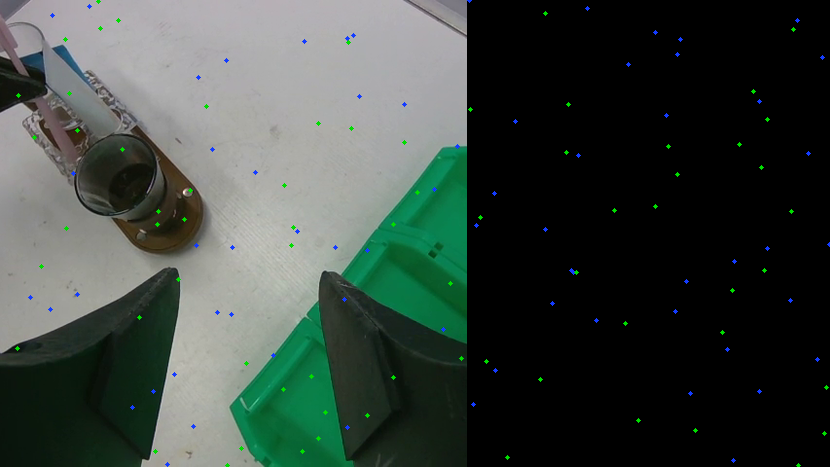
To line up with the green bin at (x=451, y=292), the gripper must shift right.
